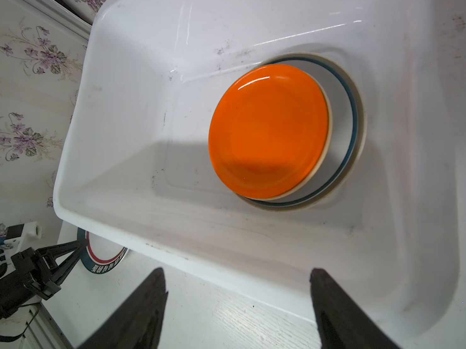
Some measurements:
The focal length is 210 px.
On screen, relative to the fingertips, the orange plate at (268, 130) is higher.
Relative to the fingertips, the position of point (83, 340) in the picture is lower.
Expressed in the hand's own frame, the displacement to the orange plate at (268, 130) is 4 cm right, 0 cm up and 18 cm forward.
